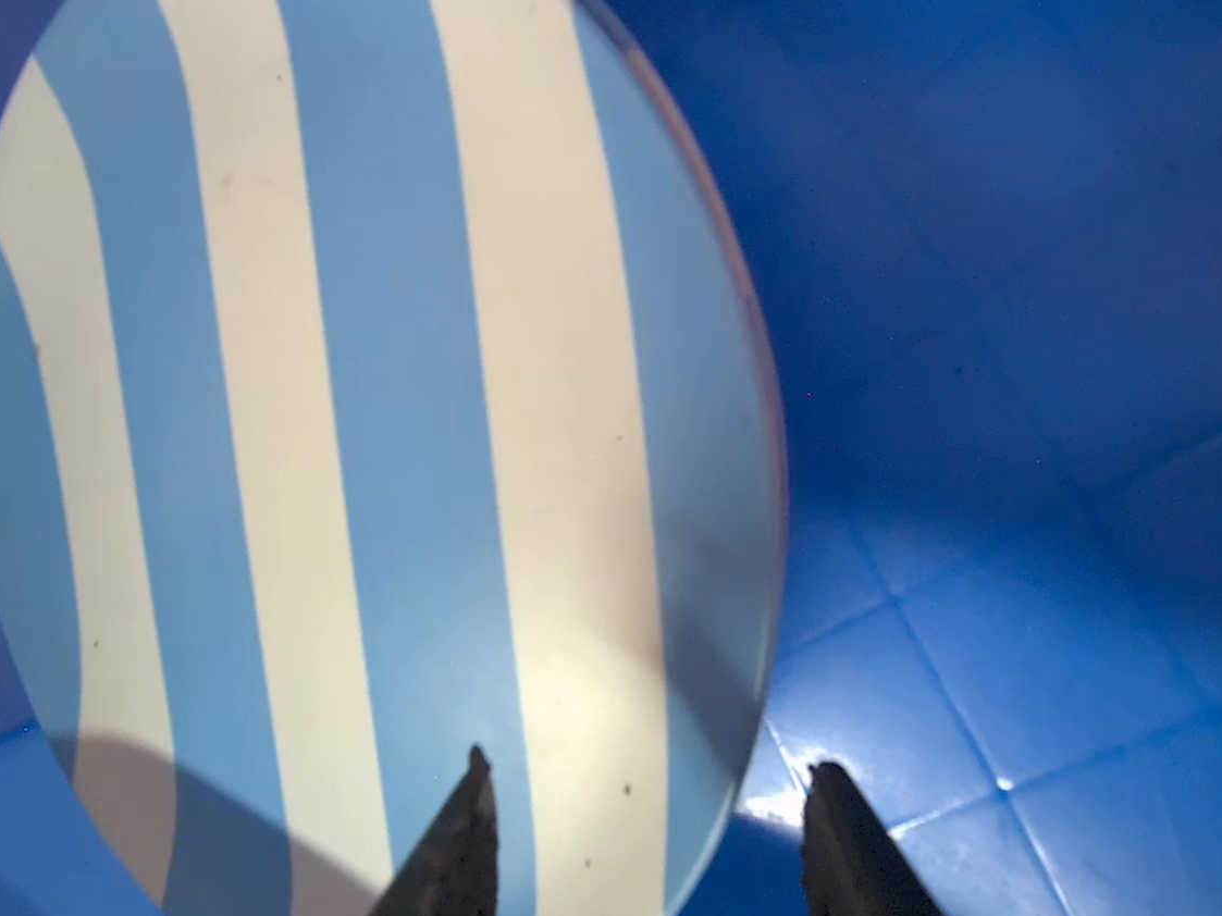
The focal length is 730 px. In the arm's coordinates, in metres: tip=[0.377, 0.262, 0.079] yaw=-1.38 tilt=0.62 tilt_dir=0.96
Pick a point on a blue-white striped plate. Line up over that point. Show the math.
Blue-white striped plate: pixel (371, 407)
Spot straight below the gripper: (692, 744)
Gap right in the picture ≈ -0.063 m
Gap up in the picture ≈ 0.046 m
Picture right, in the arm's axes = (cos(yaw), sin(yaw)) = (cos(-1.38), sin(-1.38)) = (0.190, -0.982)
Picture up, in the arm's axes = (-sin(yaw), cos(yaw)) = (0.982, 0.190)
Move = gap right · picture right + gap up · picture up = -0.063 · (0.190, -0.982) + 0.046 · (0.982, 0.190) = (0.033, 0.071) m
Goal = tip + move = (0.377, 0.262) + (0.033, 0.071) = (0.410, 0.333) m
Distance to move = √(0.033² + 0.071²) = 0.078 m
Lined up already (within 0.02 m)? 0.078 ≥ 0.02, so no
